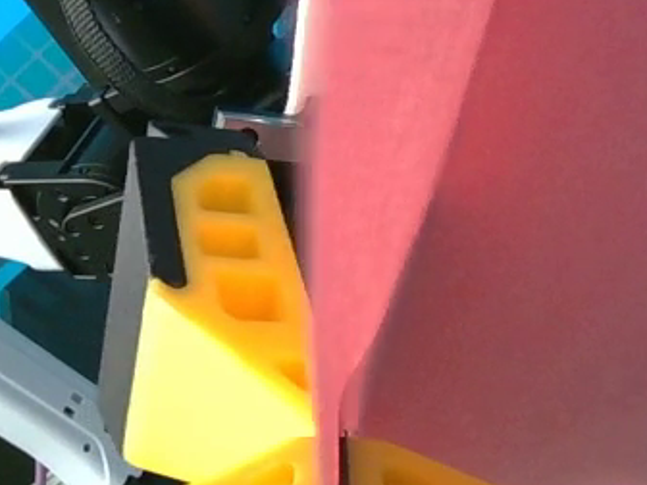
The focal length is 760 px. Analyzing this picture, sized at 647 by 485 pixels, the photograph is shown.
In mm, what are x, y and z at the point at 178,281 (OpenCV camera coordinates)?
(-22, 6, 116)

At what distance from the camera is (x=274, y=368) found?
0.364 feet

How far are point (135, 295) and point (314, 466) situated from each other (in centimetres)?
5.3

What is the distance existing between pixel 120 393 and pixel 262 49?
0.134m

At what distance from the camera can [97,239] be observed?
0.940ft

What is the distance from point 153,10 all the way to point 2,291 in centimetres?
65.2

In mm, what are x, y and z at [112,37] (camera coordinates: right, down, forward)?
(-63, -61, 223)

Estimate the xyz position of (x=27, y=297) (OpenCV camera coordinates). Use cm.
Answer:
(-31.5, 5.8, 81.0)

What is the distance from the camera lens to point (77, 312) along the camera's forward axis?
840mm

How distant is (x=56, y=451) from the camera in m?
0.490

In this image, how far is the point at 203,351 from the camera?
0.112 metres

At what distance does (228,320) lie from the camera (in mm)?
115

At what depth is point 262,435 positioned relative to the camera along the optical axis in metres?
0.113

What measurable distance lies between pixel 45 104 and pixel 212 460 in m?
0.239

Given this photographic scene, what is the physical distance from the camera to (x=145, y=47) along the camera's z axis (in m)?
0.224

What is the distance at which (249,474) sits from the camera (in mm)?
81
